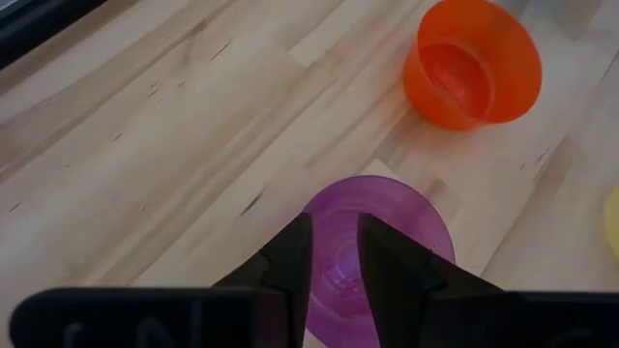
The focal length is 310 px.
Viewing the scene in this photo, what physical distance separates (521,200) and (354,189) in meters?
0.166

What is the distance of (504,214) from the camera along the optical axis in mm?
284

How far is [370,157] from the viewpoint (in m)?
0.270

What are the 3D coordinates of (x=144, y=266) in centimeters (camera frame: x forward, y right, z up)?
(21.6, -11.6, -6.2)

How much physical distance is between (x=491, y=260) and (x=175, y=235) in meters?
0.261

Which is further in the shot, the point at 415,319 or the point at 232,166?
the point at 232,166

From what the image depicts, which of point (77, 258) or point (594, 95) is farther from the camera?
point (594, 95)

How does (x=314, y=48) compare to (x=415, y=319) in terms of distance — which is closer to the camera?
(x=415, y=319)

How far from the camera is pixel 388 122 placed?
281mm

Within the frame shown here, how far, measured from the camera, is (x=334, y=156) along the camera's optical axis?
0.263m

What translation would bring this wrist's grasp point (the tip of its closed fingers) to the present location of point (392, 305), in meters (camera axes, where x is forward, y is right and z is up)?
(-0.033, 0.010, -0.012)

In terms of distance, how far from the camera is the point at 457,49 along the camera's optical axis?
0.307 metres

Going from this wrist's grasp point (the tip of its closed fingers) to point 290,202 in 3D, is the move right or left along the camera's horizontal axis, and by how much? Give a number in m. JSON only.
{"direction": "left", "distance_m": 0.027}

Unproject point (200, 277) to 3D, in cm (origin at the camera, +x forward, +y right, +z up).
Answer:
(22.2, -7.9, -7.2)

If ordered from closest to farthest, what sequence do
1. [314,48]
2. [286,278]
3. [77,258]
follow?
[286,278] < [77,258] < [314,48]

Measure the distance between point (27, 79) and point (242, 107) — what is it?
0.510ft

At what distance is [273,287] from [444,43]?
32.0 cm

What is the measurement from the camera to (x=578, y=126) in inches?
12.80

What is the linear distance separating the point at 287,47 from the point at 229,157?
113 mm

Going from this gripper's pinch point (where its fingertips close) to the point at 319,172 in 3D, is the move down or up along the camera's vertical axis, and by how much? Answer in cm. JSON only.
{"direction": "up", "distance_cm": 2.3}

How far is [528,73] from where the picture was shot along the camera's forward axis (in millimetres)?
270

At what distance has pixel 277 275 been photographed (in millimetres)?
64

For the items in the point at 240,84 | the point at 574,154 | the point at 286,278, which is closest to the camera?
the point at 286,278

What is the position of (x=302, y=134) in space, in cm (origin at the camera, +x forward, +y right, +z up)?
(26.2, -0.8, 3.5)

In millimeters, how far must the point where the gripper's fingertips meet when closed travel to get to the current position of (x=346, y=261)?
143

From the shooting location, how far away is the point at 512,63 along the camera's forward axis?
0.284 meters

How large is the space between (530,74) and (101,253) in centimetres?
36.7
